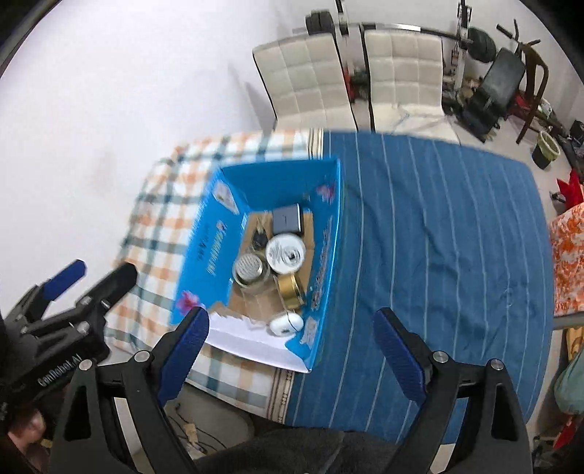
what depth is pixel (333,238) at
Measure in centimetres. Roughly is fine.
32 cm.
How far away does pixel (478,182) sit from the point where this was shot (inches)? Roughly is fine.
14 in.
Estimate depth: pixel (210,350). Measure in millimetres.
416 mm.
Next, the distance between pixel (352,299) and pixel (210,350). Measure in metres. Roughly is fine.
0.31 m.
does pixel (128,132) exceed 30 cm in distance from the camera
Yes.
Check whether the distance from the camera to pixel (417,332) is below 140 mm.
No.
